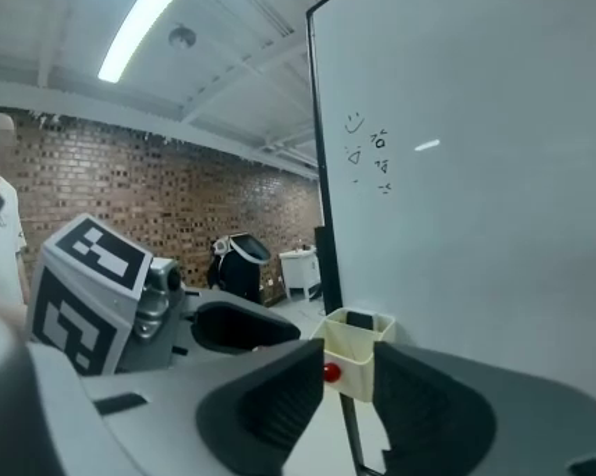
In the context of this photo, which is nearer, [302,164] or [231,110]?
[231,110]

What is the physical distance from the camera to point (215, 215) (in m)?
2.92

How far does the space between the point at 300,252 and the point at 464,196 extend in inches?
140.37

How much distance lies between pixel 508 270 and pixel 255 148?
3886 mm

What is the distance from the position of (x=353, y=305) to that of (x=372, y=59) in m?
0.46

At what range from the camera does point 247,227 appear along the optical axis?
3373mm

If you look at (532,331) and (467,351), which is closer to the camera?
(532,331)

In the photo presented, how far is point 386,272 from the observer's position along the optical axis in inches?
12.53

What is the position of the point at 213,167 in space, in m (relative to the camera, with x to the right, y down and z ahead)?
(-1.229, -0.984, 2.944)

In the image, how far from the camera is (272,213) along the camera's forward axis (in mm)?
3876

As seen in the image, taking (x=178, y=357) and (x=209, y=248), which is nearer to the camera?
(x=178, y=357)

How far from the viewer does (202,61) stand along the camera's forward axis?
5.799ft

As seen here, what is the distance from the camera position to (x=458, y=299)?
23.1 cm

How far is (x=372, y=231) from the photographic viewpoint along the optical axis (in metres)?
0.33

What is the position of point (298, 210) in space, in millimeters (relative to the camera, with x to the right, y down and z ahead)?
(5, -588, 4573)

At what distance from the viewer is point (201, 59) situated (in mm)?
1725

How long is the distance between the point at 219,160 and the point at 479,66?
3.30 meters

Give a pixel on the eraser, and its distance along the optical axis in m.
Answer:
(359, 320), 0.335 m
